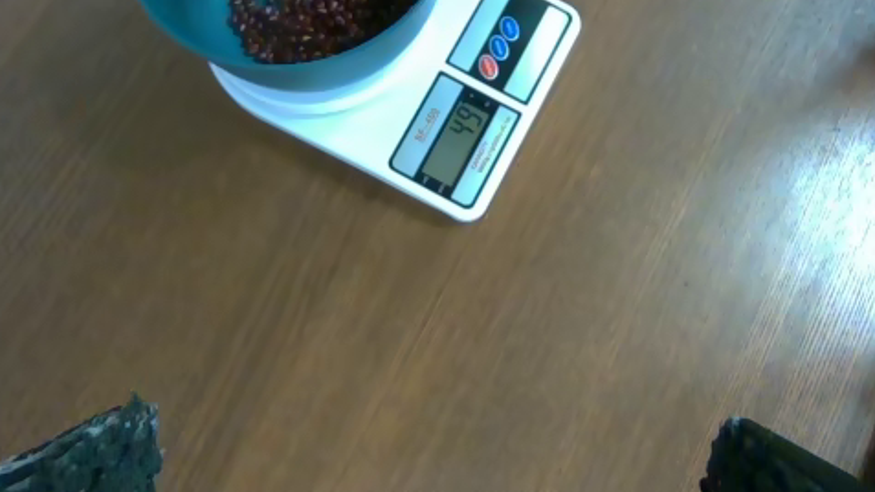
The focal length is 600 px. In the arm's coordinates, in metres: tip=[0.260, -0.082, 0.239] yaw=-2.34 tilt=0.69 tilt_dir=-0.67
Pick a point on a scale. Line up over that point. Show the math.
Scale: pixel (488, 78)
Where the gripper would land: (476, 394)
Offset right in the image ≈ 0.009 m
Offset up in the image ≈ 0.186 m
Image right, in the arm's axes = (cos(yaw), sin(yaw)) = (cos(-2.34), sin(-2.34)) = (-0.696, -0.718)
Image up, in the arm's axes = (-sin(yaw), cos(yaw)) = (0.718, -0.696)
Move = offset right × image right + offset up × image up = 0.009 × (-0.696, -0.718) + 0.186 × (0.718, -0.696) = (0.127, -0.136) m
Goal = tip + move = (0.260, -0.082) + (0.127, -0.136) = (0.387, -0.218) m
Length of the move = √(0.127² + (-0.136)²) = 0.186 m
Lined up to begin with (within 0.02 m)? 0.186 ≥ 0.02, so no
